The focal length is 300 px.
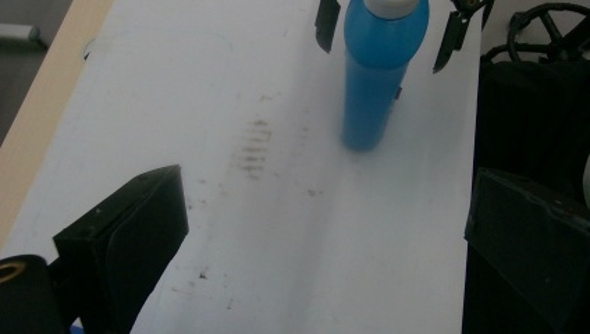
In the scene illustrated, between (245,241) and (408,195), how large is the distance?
0.179 metres

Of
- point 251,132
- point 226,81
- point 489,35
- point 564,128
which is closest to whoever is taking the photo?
point 251,132

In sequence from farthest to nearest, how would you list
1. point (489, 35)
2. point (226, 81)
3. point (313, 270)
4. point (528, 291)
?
point (489, 35)
point (226, 81)
point (313, 270)
point (528, 291)

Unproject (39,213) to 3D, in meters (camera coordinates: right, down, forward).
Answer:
(-0.304, 0.055, 0.356)

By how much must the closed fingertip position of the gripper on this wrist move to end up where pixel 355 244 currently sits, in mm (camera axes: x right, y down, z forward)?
(52, 71, 196)

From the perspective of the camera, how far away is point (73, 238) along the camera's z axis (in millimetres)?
57

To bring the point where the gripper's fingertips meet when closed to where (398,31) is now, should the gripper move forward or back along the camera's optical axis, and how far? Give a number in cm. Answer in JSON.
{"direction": "forward", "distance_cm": 6.4}

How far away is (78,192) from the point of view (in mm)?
359

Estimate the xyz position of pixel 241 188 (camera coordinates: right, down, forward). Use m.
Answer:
(-0.060, 0.024, 0.338)

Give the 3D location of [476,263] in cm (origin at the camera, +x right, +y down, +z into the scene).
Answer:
(23.4, 12.5, 38.8)

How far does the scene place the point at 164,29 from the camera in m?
0.414

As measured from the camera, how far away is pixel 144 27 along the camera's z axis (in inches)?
16.52

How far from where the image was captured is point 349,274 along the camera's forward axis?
0.990 ft

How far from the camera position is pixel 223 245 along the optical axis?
12.70 inches

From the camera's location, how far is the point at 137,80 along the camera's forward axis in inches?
15.57

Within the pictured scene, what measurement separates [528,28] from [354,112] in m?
1.203

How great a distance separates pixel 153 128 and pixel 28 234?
0.188m

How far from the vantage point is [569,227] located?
60mm

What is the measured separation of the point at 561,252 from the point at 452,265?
265 millimetres

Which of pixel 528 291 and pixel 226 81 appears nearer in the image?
pixel 528 291

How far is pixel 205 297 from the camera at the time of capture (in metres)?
0.309

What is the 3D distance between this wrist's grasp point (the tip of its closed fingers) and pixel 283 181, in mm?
224

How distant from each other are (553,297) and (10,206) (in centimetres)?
51.5

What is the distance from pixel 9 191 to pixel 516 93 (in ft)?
2.273

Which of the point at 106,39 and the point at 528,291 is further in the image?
the point at 106,39

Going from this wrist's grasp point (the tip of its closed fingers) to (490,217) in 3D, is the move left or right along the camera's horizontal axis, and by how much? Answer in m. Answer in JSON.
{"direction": "right", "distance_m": 0.043}
